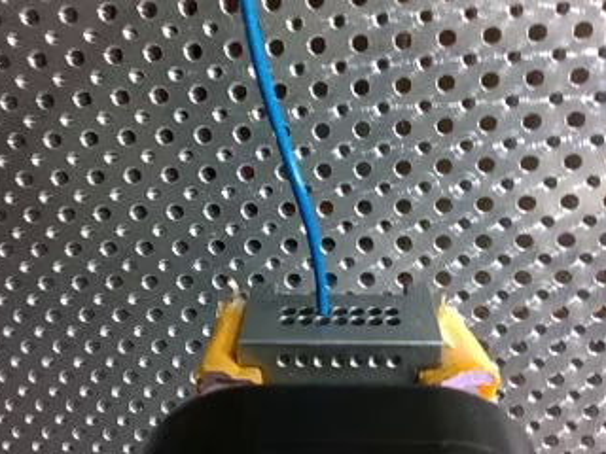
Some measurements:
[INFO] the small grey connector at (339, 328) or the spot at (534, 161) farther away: spot at (534, 161)
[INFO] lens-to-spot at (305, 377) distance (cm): 11.5
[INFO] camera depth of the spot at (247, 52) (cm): 27.7
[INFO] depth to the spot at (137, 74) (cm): 29.3
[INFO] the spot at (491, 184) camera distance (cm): 27.9
